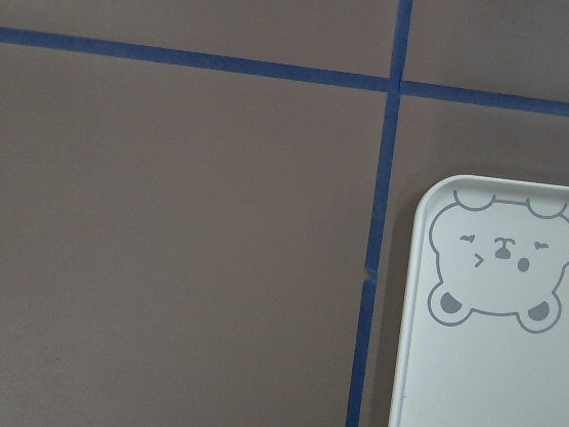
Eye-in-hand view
real distance point [12, 233] to point [91, 174] ... 6.8 cm
depth to point [272, 169] ... 33.5 cm
point [134, 123] camera distance ... 33.0 cm
measured distance point [229, 357] to point [272, 169] ... 13.8 cm
point [560, 32] depth ... 33.7 cm
